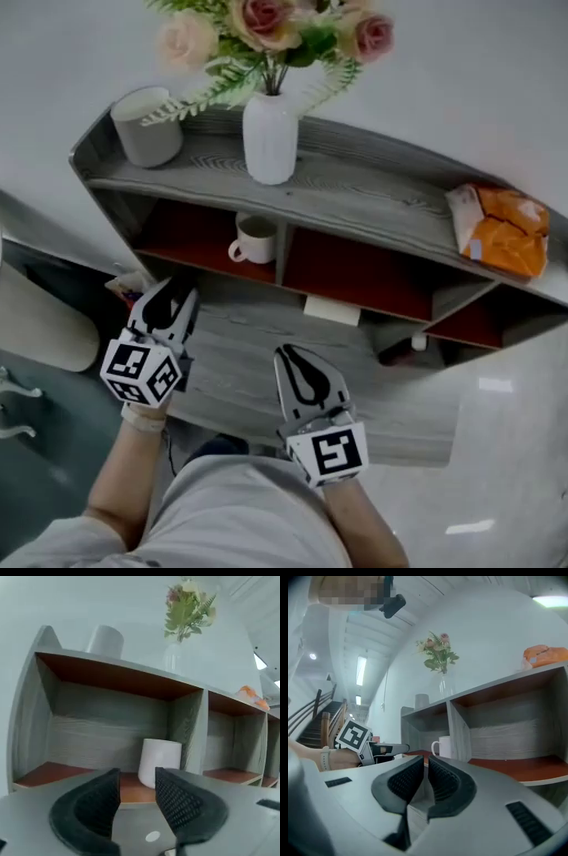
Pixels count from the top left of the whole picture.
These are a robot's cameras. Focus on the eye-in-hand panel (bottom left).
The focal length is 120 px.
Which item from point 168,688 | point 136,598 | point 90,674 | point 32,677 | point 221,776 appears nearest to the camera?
point 32,677

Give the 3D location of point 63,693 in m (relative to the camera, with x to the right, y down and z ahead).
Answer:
(-0.184, -0.052, 0.258)

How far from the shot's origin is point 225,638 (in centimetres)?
45.8

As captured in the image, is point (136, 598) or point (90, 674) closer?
point (90, 674)

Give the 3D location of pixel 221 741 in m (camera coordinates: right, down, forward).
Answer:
(0.297, 0.096, 0.387)

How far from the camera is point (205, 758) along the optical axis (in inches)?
14.30

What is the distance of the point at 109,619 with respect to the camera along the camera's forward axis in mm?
314

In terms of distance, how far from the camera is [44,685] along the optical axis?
19.1cm

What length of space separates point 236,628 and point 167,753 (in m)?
0.880

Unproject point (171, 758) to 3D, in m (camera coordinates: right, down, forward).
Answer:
(0.060, 0.081, 0.218)

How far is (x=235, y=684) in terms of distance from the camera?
437 mm

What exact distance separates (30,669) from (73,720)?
0.150 m

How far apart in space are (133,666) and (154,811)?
1.257 ft

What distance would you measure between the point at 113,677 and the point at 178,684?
0.122 m

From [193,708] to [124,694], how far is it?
0.559 ft

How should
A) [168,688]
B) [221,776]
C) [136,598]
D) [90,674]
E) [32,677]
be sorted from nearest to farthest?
[32,677]
[90,674]
[168,688]
[221,776]
[136,598]

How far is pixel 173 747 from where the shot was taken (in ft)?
0.722

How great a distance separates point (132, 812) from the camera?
28.7cm

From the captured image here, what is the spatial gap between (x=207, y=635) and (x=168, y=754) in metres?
0.532

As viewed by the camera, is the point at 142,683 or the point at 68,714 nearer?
the point at 142,683

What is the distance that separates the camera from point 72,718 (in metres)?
0.262

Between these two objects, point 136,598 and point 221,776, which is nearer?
point 221,776

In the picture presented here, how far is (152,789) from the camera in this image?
0.217 m
